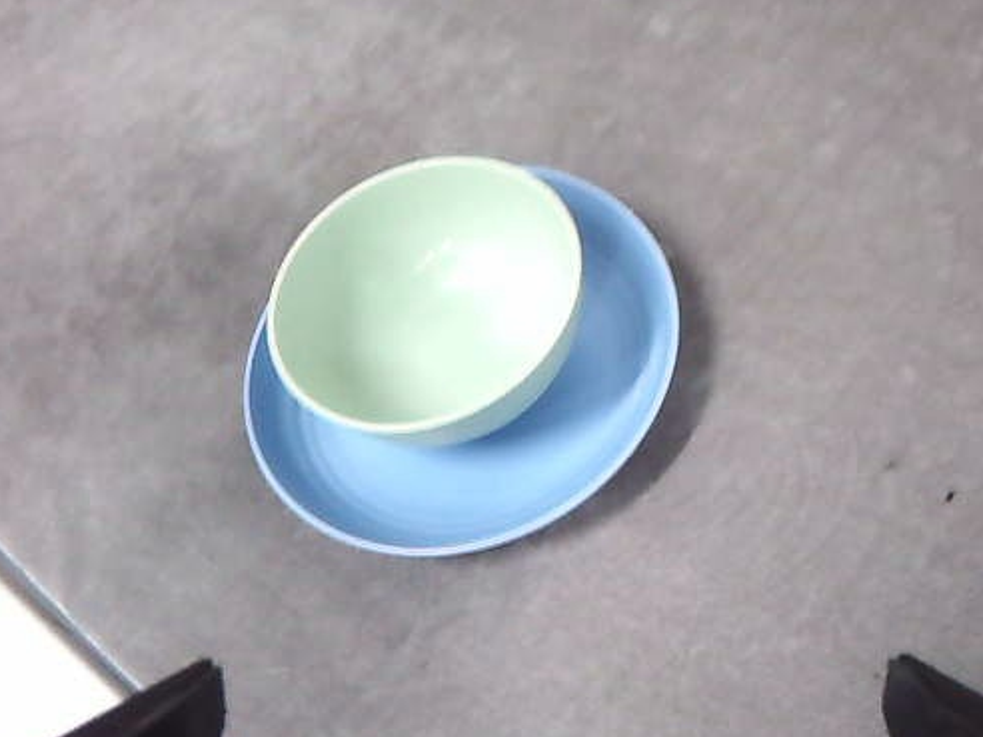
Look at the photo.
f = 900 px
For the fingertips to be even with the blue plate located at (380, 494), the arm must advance 10.3 inches.
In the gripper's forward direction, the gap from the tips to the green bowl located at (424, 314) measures 12.6 inches.
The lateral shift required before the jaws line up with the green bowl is 2.4 inches to the left.
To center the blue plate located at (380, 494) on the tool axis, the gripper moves 3.0 inches to the left and 3.2 inches down.
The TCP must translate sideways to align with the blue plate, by 3.0 inches to the left.
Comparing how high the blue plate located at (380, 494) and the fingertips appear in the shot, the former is higher.
